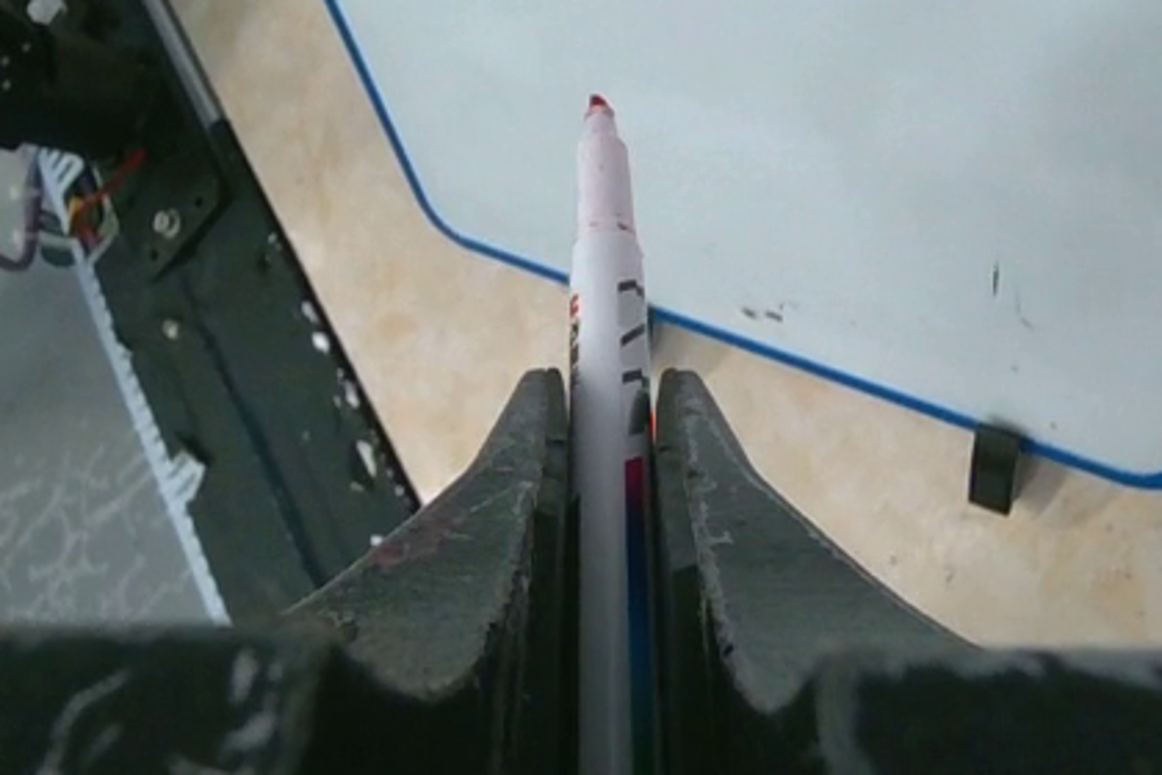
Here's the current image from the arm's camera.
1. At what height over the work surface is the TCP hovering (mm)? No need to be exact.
257
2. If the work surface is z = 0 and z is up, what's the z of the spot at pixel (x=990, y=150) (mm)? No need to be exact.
108
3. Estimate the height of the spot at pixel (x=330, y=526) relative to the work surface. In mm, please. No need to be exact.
0
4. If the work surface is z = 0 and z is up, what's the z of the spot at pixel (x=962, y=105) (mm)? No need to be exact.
118
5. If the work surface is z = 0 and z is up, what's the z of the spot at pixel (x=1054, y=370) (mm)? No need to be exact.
53
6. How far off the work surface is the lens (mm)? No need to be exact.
383
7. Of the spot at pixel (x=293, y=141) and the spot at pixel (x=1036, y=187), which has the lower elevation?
spot at pixel (x=293, y=141)
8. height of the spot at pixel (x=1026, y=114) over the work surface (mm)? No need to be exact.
119
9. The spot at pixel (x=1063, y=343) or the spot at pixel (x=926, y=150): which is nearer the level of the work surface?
spot at pixel (x=1063, y=343)
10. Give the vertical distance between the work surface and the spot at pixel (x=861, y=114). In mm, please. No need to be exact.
110
